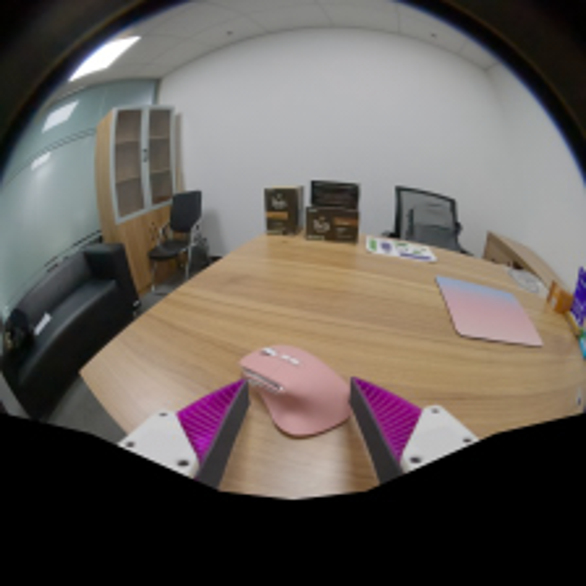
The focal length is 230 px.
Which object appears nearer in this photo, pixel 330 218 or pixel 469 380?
pixel 469 380

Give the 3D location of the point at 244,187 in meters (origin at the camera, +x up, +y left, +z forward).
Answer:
(0.961, 0.446, 1.905)

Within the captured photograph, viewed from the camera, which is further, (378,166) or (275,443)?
(378,166)

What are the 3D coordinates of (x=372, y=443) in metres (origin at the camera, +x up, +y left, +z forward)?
(-0.074, -0.039, 0.089)

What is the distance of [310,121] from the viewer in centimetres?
145.0

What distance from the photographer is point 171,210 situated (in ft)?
6.269

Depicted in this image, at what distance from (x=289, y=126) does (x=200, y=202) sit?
40.79 inches

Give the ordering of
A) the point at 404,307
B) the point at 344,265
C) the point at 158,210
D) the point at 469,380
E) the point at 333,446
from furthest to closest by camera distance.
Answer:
the point at 158,210, the point at 344,265, the point at 404,307, the point at 469,380, the point at 333,446

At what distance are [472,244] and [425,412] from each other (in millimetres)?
2016

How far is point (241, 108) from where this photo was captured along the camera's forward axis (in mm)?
1522

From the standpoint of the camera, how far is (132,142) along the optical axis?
126.7 centimetres

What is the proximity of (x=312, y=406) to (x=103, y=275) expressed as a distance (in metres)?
1.884

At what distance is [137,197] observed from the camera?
5.107 feet

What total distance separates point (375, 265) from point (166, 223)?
217.3cm

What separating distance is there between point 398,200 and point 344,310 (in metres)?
1.182

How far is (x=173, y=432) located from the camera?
0.242 ft

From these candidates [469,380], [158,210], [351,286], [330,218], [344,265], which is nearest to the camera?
[469,380]

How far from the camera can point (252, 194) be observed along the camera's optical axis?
6.309 feet

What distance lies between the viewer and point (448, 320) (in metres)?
0.312

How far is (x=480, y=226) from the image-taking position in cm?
133.6

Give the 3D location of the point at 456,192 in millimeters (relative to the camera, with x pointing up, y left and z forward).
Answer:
(782, -1275, 1310)

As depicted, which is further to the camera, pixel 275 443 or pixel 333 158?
pixel 333 158

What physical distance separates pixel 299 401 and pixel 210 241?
7.867ft
